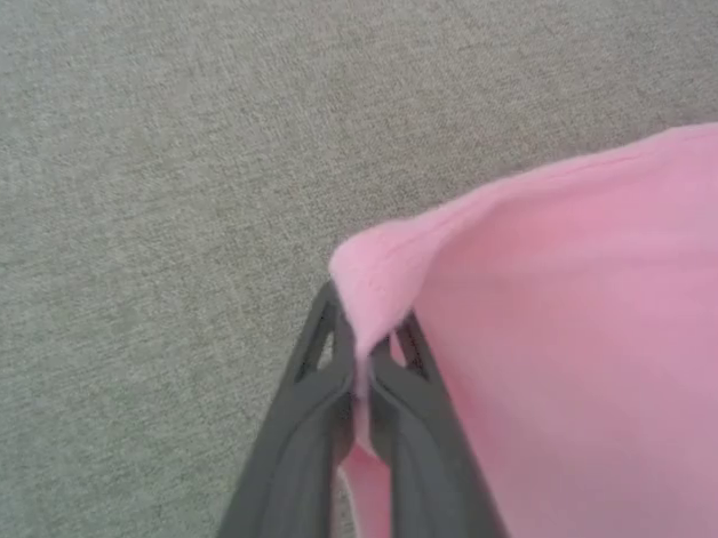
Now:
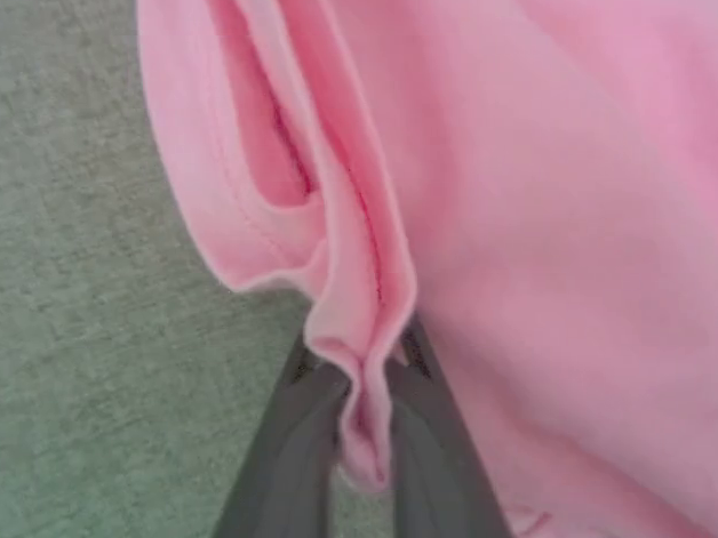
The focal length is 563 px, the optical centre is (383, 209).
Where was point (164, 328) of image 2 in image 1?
[71, 61]
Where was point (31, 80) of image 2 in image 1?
out of view
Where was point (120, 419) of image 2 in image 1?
[39, 97]
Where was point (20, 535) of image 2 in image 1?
out of view
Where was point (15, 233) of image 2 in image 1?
[4, 28]
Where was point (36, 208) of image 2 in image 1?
[16, 19]
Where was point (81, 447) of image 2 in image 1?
[15, 108]
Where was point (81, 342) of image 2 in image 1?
[26, 67]
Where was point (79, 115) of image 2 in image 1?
out of view
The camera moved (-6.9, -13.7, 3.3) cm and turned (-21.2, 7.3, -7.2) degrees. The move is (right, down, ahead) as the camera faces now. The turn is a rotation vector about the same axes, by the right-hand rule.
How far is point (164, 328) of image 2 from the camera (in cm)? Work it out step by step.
Match in image 1: (71, 61)
Lens distortion: small
Without the rotation = (71, 61) rotated by (21.2, -7.3, 7.2) degrees = (-73, -290)
Shift in y = -290 − 328 = -618 px
Pixels from centre = -290 − 209 = -499 px
Depth = (focal length × move down − pixels from centre × move ahead) / shift = (563 × (-13.7) − (-499) × 3.3) / (-618) = (-7713.1 − (-1646.7)) / (-618) = -6066.4 / (-618) = 9.8 cm
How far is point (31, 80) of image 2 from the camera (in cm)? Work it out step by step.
Match in image 1: out of view, so can't triangulate
Depth ≈ 9.9 cm
